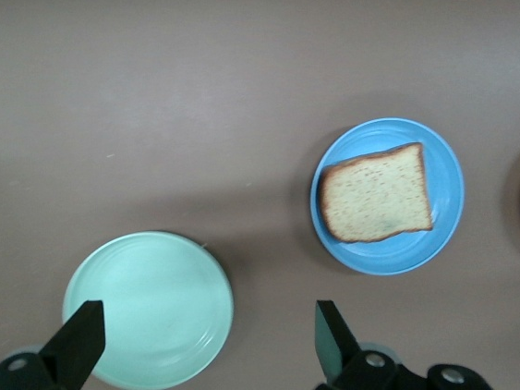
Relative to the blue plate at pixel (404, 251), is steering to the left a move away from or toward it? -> away from
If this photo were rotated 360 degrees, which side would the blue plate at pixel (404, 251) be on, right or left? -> right
